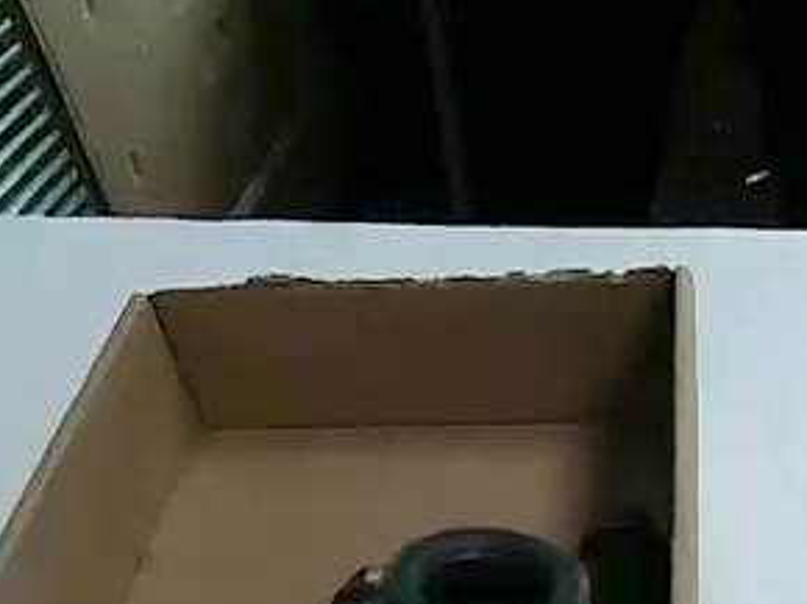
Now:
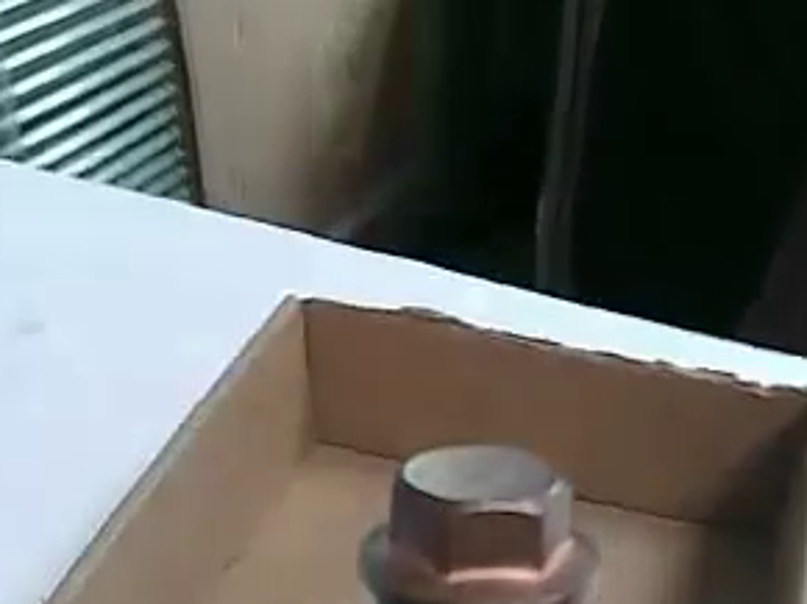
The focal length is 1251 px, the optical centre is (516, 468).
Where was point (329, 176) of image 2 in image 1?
[230, 137]
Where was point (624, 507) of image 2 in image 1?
[515, 423]
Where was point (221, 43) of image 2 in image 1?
[76, 28]
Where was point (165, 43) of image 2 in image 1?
[19, 41]
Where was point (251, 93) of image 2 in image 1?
[121, 71]
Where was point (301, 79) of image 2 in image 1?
[170, 45]
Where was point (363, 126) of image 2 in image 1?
[246, 78]
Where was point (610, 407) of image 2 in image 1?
[474, 330]
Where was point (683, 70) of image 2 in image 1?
out of view
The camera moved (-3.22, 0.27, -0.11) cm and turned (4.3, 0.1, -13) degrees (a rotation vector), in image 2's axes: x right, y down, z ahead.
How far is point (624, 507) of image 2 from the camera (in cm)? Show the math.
Match in image 1: (515, 423)
Lens distortion: small
Corrected for the turn = (515, 423) rotated by (-4.3, -0.1, 13) degrees = (512, 517)
Disparity in x = 512 - 624 = -112 px
Pixels from centre = 512 - 516 = -4 px
Depth = (focal length · move right - pixels from centre · move ahead) / disparity = (1251 · (-3.22) - (-4) · (-0.11)) / (-112) = (-4028.22 - 0.44) / (-112) = -4028.66 / (-112) = 36.0 cm
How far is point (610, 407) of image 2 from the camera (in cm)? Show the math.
Match in image 1: (474, 330)
Lens distortion: small
Corrected for the turn = (474, 330) rotated by (-4.3, -0.1, 13) degrees = (493, 418)
Disparity in x = 493 - 610 = -117 px
Pixels from centre = 493 - 516 = -23 px
Depth = (focal length · move right - pixels from centre · move ahead) / disparity = (1251 · (-3.22) - (-23) · (-0.11)) / (-117) = (-4028.22 - 2.53) / (-117) = -4030.75 / (-117) = 34.5 cm
